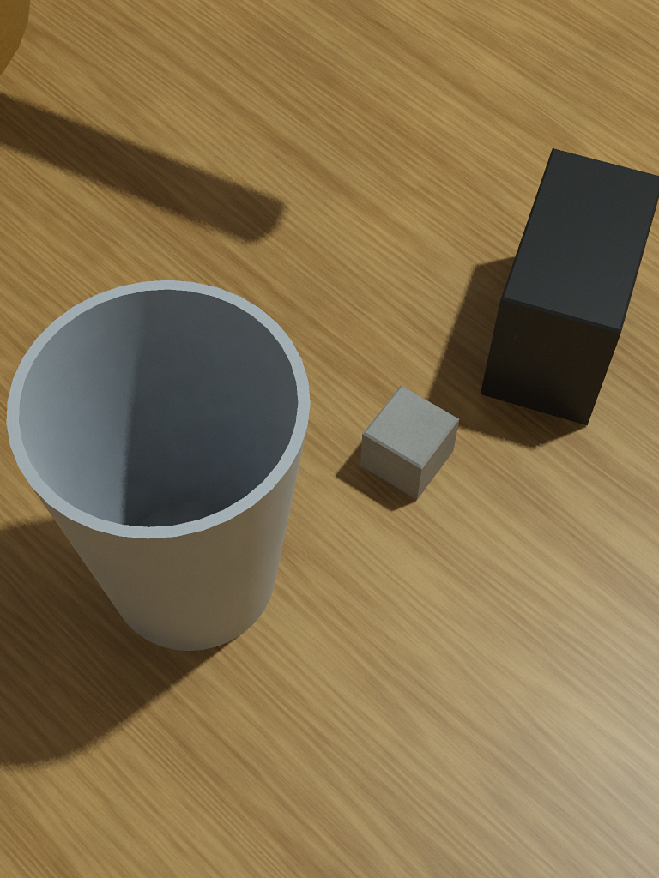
(1) How wide does the cup at (166,451) measure, in cm?
Solution: 7.3
(2) i need the depth for the cup at (166,451)
In cm, please.
Solution: 39.2
(3) How long would a straight line from the box at (570,285) to the cube at (408,442) be, in cm?
Solution: 6.9
(4) please estimate depth for the box at (570,285)
In cm, please.
Solution: 39.6
